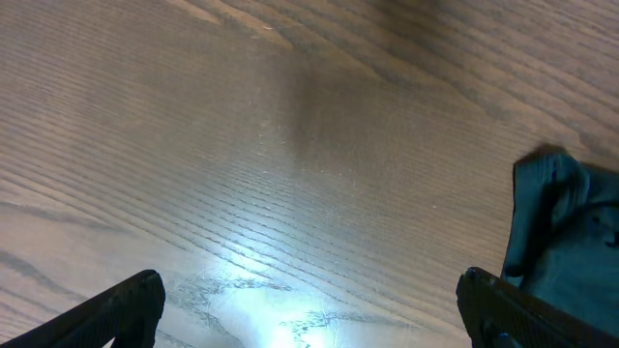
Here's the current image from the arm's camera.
**Question:** Along the tool's pointing axis, how far past the tip is the black garment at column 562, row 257 in cm?
**Answer:** 12.6cm

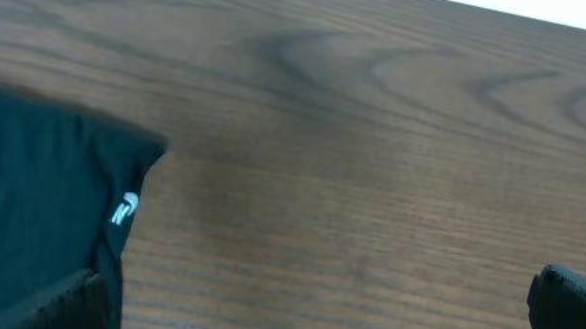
**Question:** Along the tool's pointing axis, how far past the tip is the black garment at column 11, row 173 in cm?
**Answer:** 18.0cm

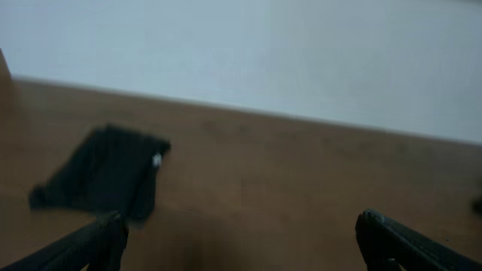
**Question:** Along the tool's pointing axis, how far past the tip is the black garment at column 104, row 181 in cm?
**Answer:** 24.3cm

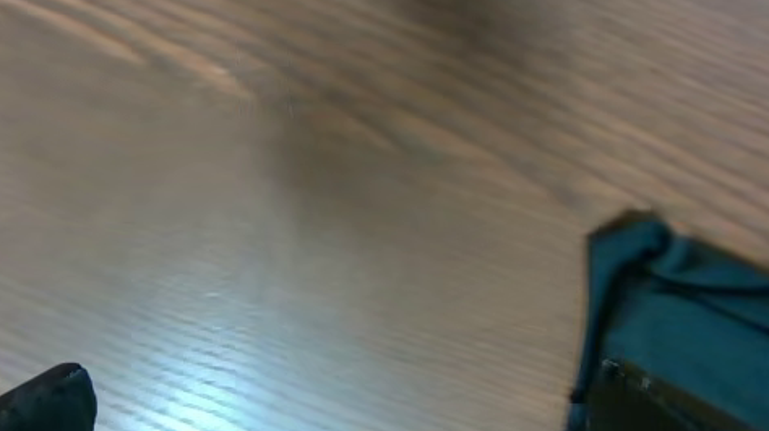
**Question:** Along the tool's pointing axis, how far past the tip is the fabric at column 748, row 339 in cm?
**Answer:** 14.9cm

